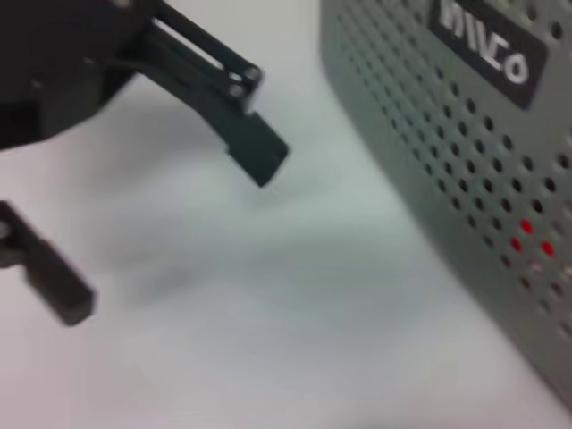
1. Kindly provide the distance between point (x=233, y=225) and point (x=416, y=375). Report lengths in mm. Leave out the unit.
106
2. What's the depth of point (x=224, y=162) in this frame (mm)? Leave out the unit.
283
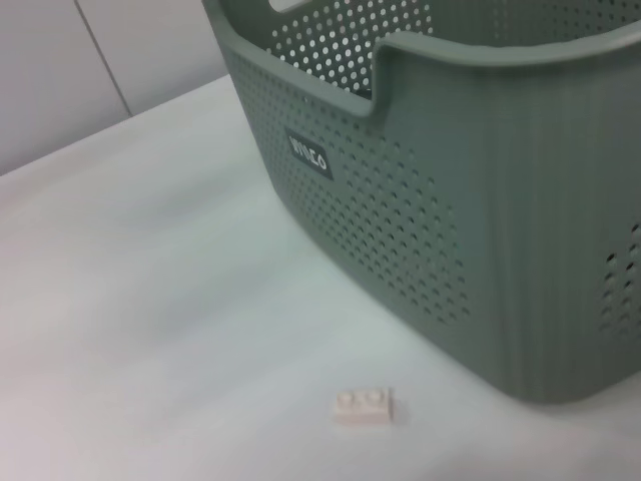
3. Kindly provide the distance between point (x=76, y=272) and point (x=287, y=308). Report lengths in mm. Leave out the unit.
209
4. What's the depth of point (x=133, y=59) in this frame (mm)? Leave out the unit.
753
